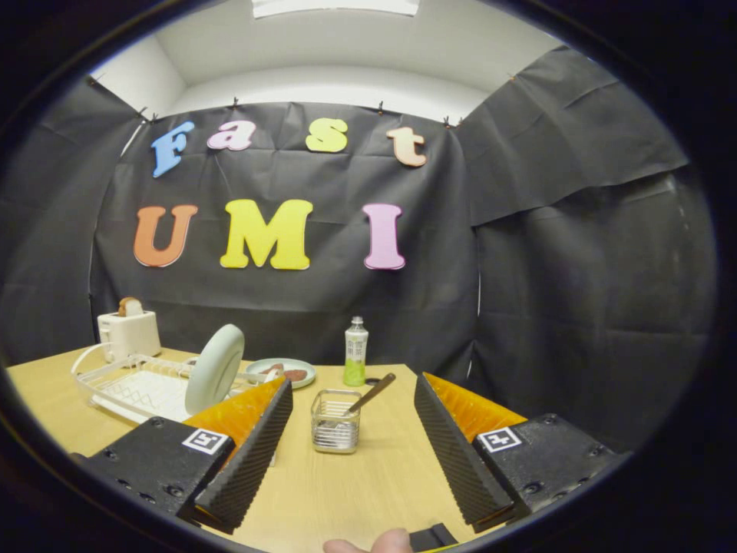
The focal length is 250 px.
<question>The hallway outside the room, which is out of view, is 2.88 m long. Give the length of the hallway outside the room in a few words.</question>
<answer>2.88 m</answer>
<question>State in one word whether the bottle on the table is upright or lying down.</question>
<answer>Upright</answer>
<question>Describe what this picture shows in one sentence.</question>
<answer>A gripper's two jaws reach over a wooden table holding a toaster, a dish rack, a plate, a bottle and a small wire basket, with colourful letters on a black curtain behind.</answer>
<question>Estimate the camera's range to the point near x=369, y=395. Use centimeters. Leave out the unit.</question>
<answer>29.5</answer>
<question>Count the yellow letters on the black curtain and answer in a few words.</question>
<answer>Two yellow letters</answer>
